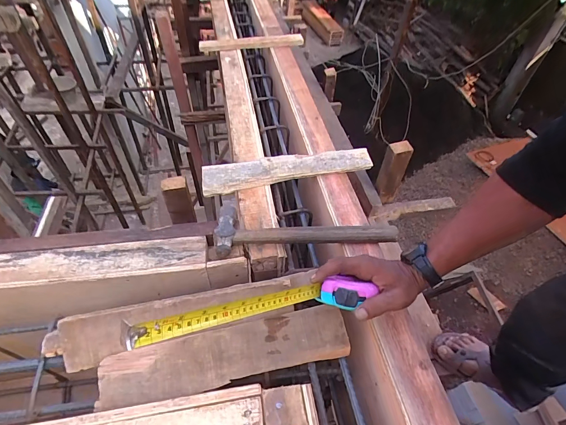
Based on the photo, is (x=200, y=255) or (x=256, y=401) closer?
(x=256, y=401)

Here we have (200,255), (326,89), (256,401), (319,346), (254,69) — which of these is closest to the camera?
(256,401)

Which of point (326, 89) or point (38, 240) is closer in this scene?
point (38, 240)

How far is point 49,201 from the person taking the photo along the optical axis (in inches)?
43.66

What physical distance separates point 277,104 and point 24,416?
2.755 ft

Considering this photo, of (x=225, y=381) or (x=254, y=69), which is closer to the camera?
(x=225, y=381)

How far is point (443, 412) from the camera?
41.3 cm

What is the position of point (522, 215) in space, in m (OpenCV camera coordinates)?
(0.296, 0.004, 0.404)

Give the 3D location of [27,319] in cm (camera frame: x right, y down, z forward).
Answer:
(-45.3, 18.9, 57.9)

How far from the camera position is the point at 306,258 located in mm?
782

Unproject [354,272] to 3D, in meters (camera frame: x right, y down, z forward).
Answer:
(0.097, 0.082, 0.443)

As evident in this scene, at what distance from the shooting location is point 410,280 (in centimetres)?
44.5

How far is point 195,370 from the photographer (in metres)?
0.452

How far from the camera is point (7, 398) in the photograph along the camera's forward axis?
720mm

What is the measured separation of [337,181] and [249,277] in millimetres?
269

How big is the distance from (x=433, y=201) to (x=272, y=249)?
0.844 m

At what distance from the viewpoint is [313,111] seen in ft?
2.773

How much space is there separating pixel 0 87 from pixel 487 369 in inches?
97.87

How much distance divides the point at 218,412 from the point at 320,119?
66.2 cm

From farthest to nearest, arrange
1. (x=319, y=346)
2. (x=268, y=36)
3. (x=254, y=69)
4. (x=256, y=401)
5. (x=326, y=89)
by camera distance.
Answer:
(x=326, y=89) → (x=254, y=69) → (x=268, y=36) → (x=319, y=346) → (x=256, y=401)

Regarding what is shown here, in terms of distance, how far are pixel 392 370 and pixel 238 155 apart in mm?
504

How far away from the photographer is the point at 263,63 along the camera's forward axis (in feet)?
3.741

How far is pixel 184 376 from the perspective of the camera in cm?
44.9
